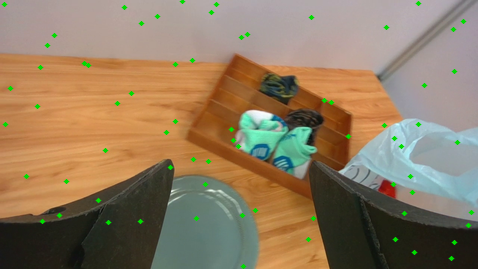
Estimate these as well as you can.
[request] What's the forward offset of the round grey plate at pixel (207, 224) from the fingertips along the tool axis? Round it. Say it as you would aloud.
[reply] seven centimetres
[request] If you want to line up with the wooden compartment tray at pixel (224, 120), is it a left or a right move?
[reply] left
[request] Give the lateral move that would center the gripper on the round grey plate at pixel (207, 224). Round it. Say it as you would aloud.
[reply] left by six centimetres
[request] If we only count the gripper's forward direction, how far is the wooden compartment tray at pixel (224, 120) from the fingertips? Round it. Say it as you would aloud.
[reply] thirty centimetres
